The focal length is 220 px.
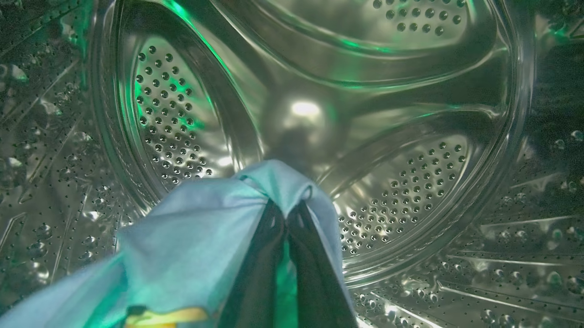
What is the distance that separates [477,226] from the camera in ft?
0.837

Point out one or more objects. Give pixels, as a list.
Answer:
- light blue garment (195, 241)

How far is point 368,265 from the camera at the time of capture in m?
0.309
